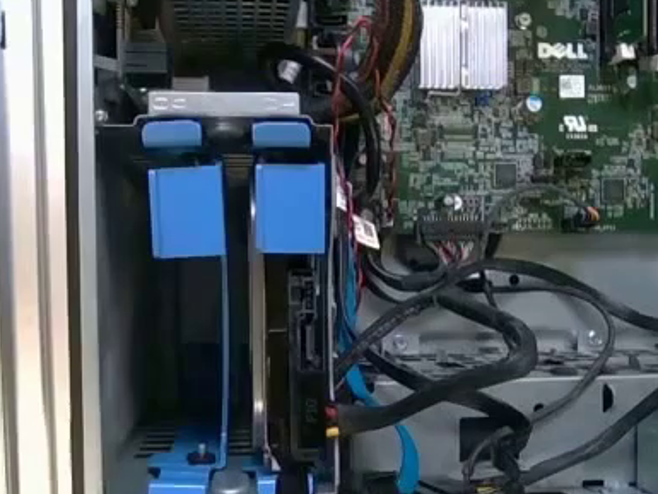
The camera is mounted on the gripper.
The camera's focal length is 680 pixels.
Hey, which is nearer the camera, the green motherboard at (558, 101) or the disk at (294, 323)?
the disk
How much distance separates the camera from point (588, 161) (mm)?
350 mm
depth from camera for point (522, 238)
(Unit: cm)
36.3 cm
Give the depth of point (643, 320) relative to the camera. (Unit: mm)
344 mm
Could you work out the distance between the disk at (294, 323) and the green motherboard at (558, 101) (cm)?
22.2 cm
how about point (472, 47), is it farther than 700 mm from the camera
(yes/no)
no
